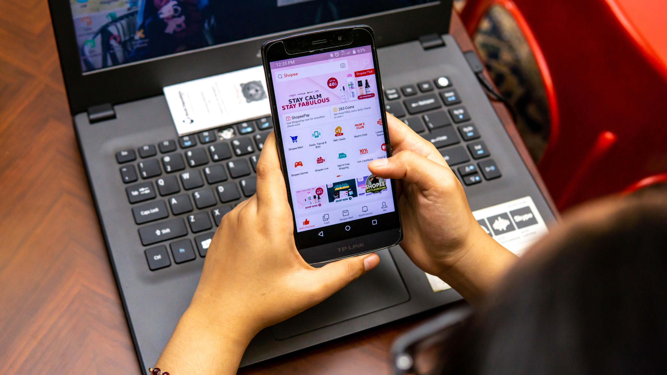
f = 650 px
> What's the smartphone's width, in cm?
7.4 cm.
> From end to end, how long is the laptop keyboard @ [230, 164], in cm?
26.7 cm.
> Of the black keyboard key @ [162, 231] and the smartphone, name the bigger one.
The smartphone.
